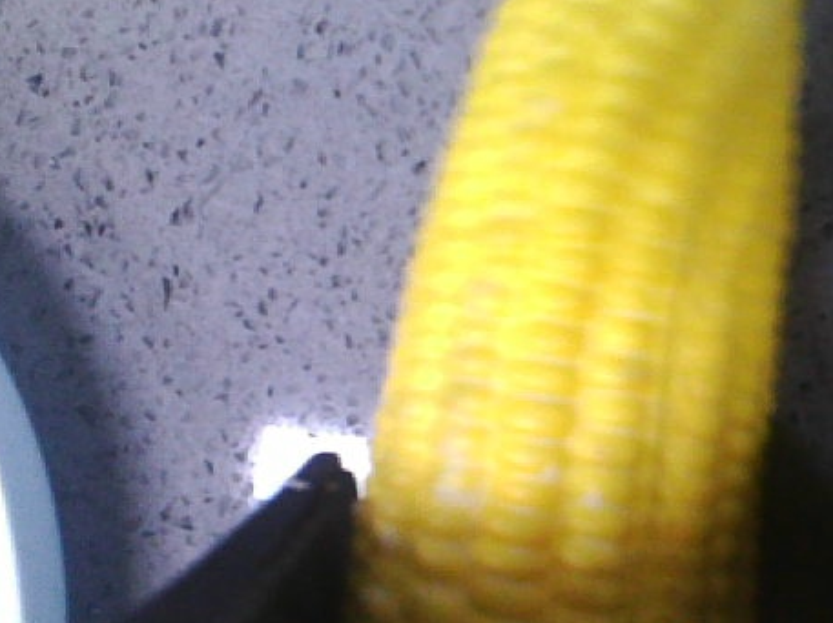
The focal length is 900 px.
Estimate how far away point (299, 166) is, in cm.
14.8
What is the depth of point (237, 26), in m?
0.152
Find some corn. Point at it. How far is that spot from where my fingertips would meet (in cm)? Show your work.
Where the fingertips would meet: at (562, 512), depth ≈ 11.7 cm
Corn: at (555, 541), depth ≈ 8.8 cm
Ahead = object depth − fingertip depth = 8.8 − 11.7 = -2.9 cm
Right of the fingertips ≈ -0.1 cm
Down from the fingertips ≈ -0.5 cm
Distance = √(ahead² + right² + down²) = √((-2.9)² + (-0.1)² + (-0.5)²) = 2.9 cm
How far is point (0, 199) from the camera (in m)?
0.160
